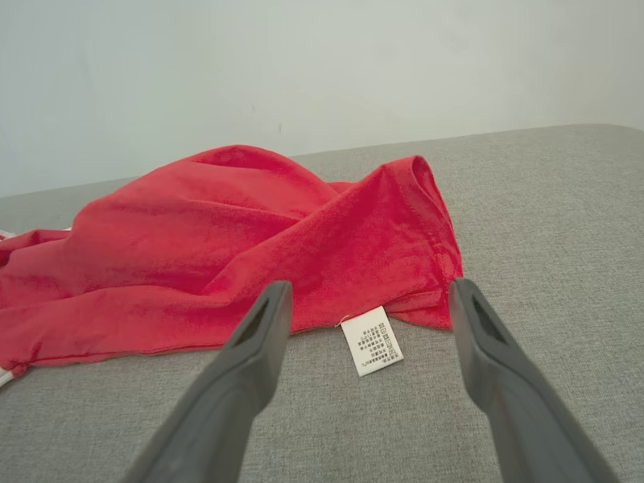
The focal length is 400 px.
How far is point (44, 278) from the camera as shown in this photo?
275mm

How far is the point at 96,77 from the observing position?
2.192 ft

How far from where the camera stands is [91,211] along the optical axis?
0.835 feet

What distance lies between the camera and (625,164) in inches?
13.38

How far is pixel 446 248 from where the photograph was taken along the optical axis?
211 mm

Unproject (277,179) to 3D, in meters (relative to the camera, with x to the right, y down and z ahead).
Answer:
(-0.030, -0.043, 0.287)

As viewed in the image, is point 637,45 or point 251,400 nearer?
point 251,400

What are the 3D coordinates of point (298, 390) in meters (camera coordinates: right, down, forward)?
(-0.012, 0.076, 0.199)

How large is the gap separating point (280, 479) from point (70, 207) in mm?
377

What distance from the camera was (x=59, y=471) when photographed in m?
0.191

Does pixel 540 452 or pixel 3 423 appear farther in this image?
pixel 3 423

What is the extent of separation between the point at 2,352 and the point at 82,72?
554mm

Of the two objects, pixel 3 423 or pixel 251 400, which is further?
pixel 3 423

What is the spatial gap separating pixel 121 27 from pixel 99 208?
0.493 m

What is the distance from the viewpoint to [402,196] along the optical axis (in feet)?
0.700

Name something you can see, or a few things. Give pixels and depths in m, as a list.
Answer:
- white label (372, 339): 0.205 m

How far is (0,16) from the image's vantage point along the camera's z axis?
0.640 meters

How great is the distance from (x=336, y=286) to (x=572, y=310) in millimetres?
134
